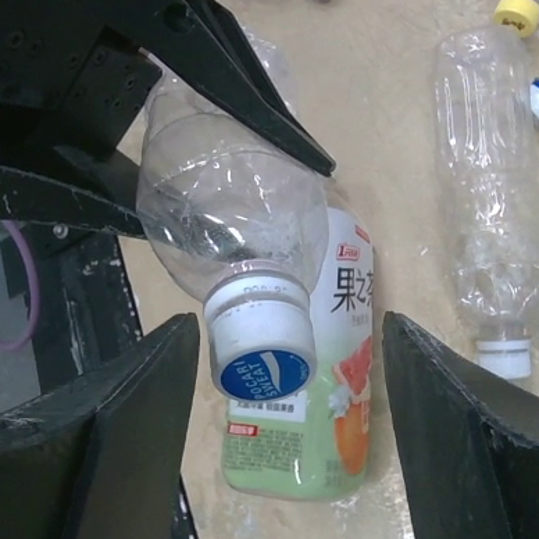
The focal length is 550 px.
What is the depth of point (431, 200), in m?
0.390
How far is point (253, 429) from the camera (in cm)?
31.8
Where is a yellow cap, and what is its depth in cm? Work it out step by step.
Pixel: (518, 11)
Opposite edges: (498, 3), (538, 23)
Apparent span = sqrt((538 - 498)**2 + (23 - 3)**2) = 45 px
True span ~ 2.9 cm
Depth = focal length * true span / apparent span = 550 * 2.9 / 45 = 35.4 cm
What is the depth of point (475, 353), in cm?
35.4
